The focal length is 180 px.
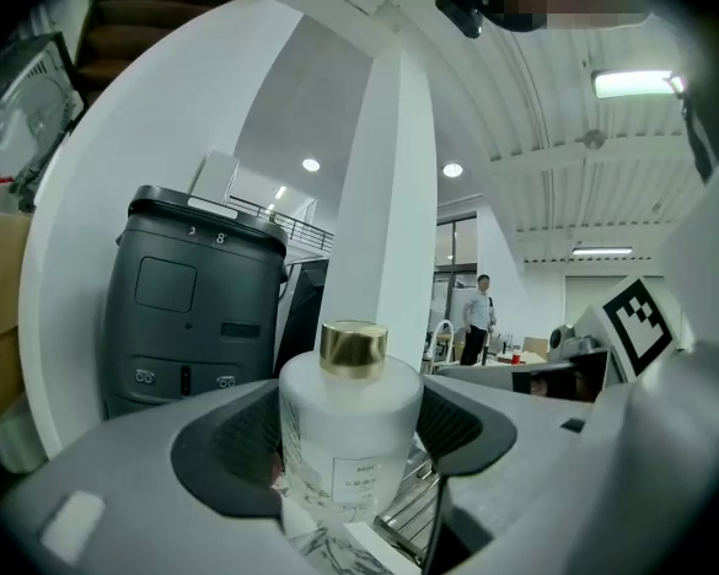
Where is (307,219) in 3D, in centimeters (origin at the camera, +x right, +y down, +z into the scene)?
(-170.0, -227.5, 582.5)

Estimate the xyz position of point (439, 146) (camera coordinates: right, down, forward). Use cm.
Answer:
(195.5, -341.6, 370.5)

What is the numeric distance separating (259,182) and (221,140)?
14.251 feet

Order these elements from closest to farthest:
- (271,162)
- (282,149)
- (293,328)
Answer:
(293,328) < (282,149) < (271,162)

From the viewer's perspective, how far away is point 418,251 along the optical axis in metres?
0.465

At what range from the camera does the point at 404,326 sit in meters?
0.430

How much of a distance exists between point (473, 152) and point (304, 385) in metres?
2.294

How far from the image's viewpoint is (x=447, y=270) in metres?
6.137

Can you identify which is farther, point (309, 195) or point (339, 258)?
point (309, 195)

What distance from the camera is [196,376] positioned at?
0.375 m

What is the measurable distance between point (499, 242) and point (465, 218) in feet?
5.045

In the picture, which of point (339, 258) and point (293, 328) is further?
point (293, 328)

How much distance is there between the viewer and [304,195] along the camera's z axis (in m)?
5.826

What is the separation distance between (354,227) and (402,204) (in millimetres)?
141

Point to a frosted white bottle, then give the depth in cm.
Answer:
(350, 423), 5.6 cm

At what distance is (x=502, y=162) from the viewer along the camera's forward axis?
5.257ft

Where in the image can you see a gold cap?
(354,347)

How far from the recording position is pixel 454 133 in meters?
1.275

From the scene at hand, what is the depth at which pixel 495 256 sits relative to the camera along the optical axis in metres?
4.997
